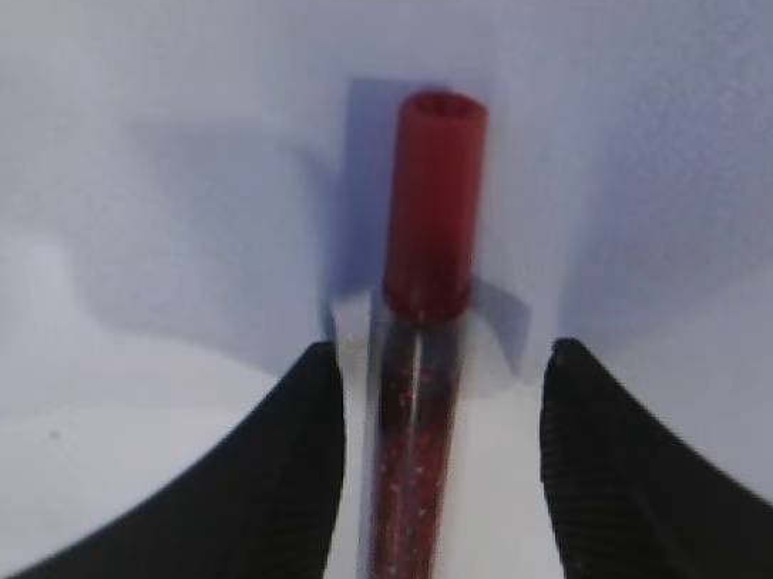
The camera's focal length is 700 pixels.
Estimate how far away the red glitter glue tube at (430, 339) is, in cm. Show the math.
Real size ≈ 1.4 cm
Opposite edges: (377, 333), (460, 343)
Apparent size = sqrt((460 - 377)^2 + (343 - 333)^2) = 84 px
Depth = focal length * real size / apparent size = 700 * 1.4 / 84 = 11.7 cm
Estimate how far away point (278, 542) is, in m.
0.076
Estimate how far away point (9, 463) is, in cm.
13.2
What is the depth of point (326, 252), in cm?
11.4
